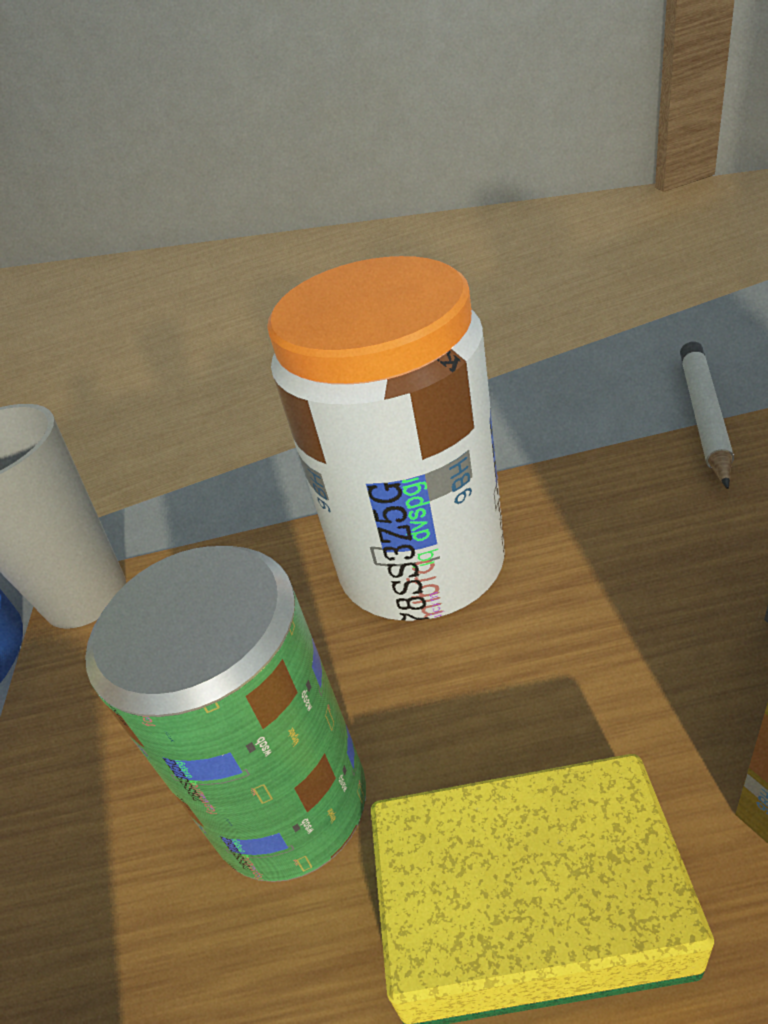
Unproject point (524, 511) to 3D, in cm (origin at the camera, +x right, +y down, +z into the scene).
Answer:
(7.8, 0.0, 40.7)

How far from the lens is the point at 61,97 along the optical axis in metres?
2.842

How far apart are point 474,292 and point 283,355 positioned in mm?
2184

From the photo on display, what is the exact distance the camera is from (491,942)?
223mm

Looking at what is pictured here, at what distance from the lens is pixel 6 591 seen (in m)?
0.439

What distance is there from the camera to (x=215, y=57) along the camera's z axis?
2669mm

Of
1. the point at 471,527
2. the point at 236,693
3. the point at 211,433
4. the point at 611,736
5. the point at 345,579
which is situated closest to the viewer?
the point at 236,693

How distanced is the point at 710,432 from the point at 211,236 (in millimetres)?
3102

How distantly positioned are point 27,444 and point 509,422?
0.285m

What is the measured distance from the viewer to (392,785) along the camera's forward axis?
301mm

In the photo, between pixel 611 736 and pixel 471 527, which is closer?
pixel 611 736

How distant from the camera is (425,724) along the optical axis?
0.319 metres

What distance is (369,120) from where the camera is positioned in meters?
2.737

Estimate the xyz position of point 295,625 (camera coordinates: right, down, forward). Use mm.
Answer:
(-27, 35, 222)

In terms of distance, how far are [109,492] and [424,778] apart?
5.718 feet

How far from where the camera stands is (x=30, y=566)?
0.365 m

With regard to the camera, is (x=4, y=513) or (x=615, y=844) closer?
(x=615, y=844)

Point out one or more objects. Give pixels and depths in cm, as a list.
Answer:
- marker (707, 412): 42.1 cm
- can (232, 707): 20.7 cm
